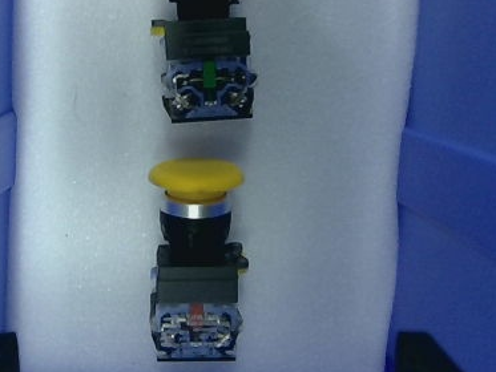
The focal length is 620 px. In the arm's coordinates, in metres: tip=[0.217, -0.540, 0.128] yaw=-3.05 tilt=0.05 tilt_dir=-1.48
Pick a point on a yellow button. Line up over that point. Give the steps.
Yellow button: pixel (189, 180)
Spot straight below the gripper: (197, 253)
Gap right in the picture ≈ -0.002 m
Gap up in the picture ≈ 0.030 m
Picture right, in the arm's axes = (cos(yaw), sin(yaw)) = (cos(-3.05), sin(-3.05)) = (-0.996, -0.091)
Picture up, in the arm's axes = (-sin(yaw), cos(yaw)) = (0.091, -0.996)
Move = gap right × picture right + gap up × picture up = -0.002 × (-0.996, -0.091) + 0.030 × (0.091, -0.996) = (0.005, -0.030) m
Target = tip + move = (0.217, -0.540) + (0.005, -0.030) = (0.222, -0.570) m
Length of the move = √(0.005² + (-0.030)²) = 0.030 m
Lined up before the move (within 0.02 m)? 0.030 ≥ 0.02, so no
